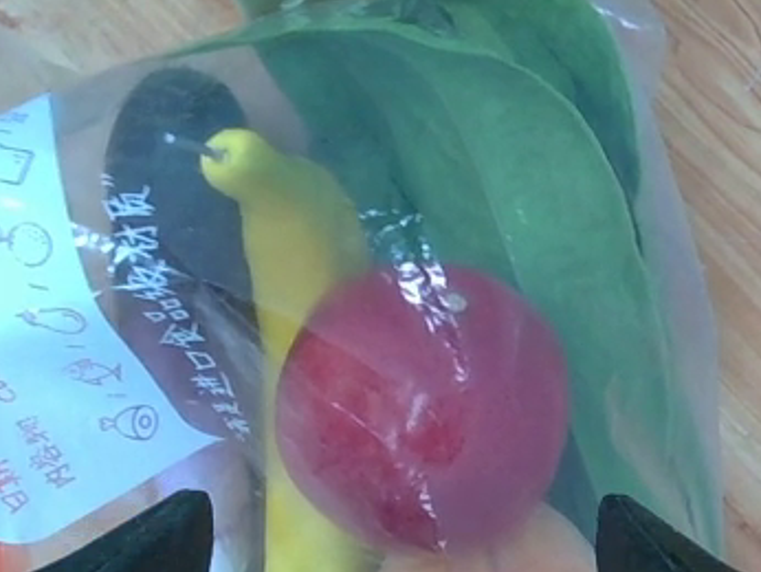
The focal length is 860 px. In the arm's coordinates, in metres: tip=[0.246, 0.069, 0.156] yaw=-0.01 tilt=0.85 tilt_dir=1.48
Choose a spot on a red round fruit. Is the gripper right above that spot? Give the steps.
Red round fruit: at (423, 386)
Spot straight below the gripper: (390, 482)
Error right in the picture ≈ 0.008 m
Error up in the picture ≈ 0.023 m
Picture right, in the arm's axes = (cos(yaw), sin(yaw)) = (cos(-0.01), sin(-0.01)) = (1.000, -0.010)
Picture up, in the arm's axes = (-sin(yaw), cos(yaw)) = (0.010, 1.000)
Move = error right × picture right + error up × picture up = 0.008 × (1.000, -0.010) + 0.023 × (0.010, 1.000) = (0.008, 0.023) m
Goal = tip + move = (0.246, 0.069) + (0.008, 0.023) = (0.254, 0.092) m
Distance to move = √(0.008² + 0.023²) = 0.024 m
Lined up (within 0.02 m)? 0.024 ≥ 0.02, so no
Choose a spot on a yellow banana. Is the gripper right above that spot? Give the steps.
Yellow banana: at (304, 243)
Spot straight below the gripper: (390, 482)
Error right in the picture ≈ -0.021 m
Error up in the picture ≈ 0.058 m
Picture right, in the arm's axes = (cos(yaw), sin(yaw)) = (cos(-0.01), sin(-0.01)) = (1.000, -0.010)
Picture up, in the arm's axes = (-sin(yaw), cos(yaw)) = (0.010, 1.000)
Move = error right × picture right + error up × picture up = -0.021 × (1.000, -0.010) + 0.058 × (0.010, 1.000) = (-0.020, 0.058) m
Goal = tip + move = (0.246, 0.069) + (-0.020, 0.058) = (0.226, 0.127) m
Distance to move = √((-0.020)² + 0.058²) = 0.061 m
Lined up (within 0.02 m)? 0.061 ≥ 0.02, so no
